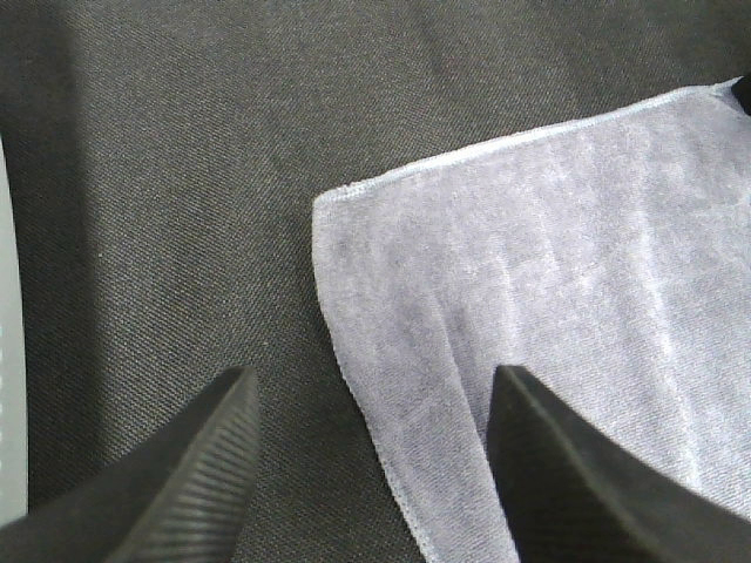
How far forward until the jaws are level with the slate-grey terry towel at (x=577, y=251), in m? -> 0.165
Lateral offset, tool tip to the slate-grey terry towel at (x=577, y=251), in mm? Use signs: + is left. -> -103
